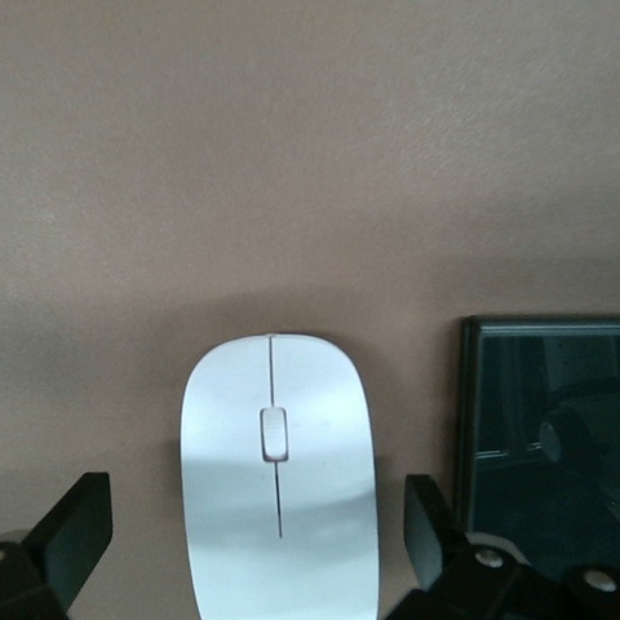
the mouse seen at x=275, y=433 in-plane end effector correction = right 0.7 centimeters, then up 3.2 centimeters
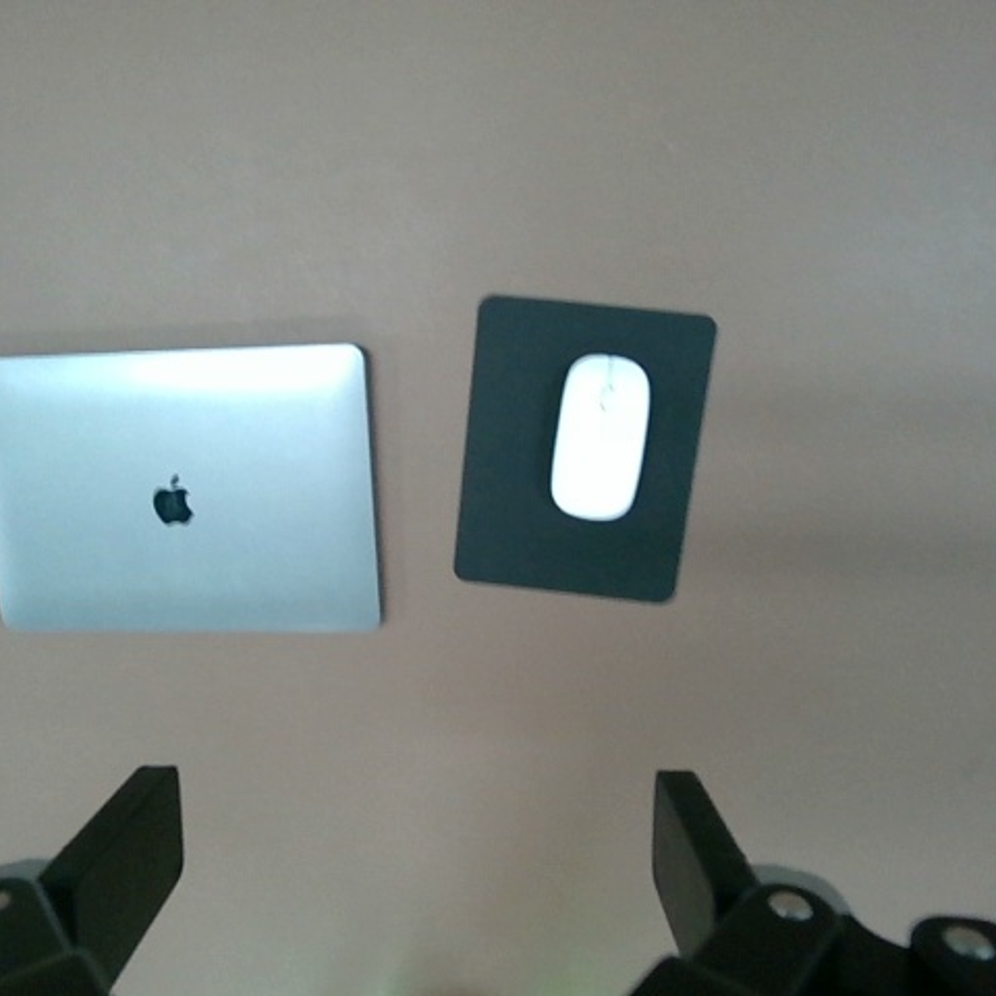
the white mouse in-plane end effector correction = right 10.4 centimeters, then up 10.5 centimeters
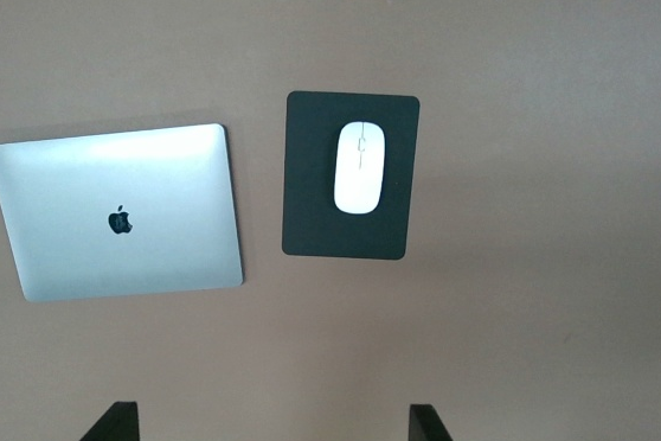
the white mouse in-plane end effector correction = right 8.1 centimeters, then up 14.1 centimeters
